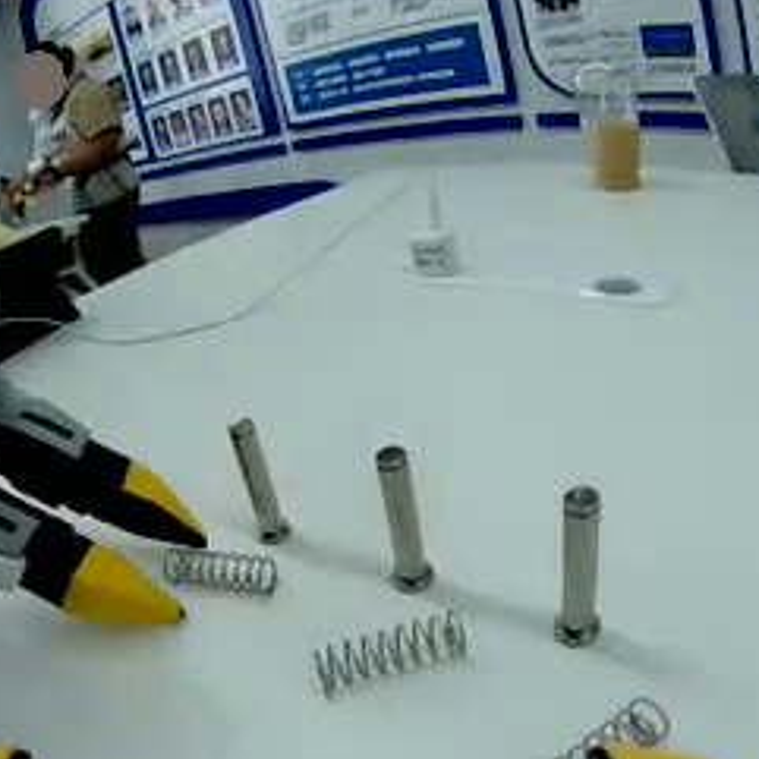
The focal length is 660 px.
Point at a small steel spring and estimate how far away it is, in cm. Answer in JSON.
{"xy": [398, 650], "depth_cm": 22.1}
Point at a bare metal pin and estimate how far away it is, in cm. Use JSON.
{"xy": [244, 429], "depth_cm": 27.5}
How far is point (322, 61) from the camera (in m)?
2.537
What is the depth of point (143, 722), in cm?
22.0
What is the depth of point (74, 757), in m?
0.210
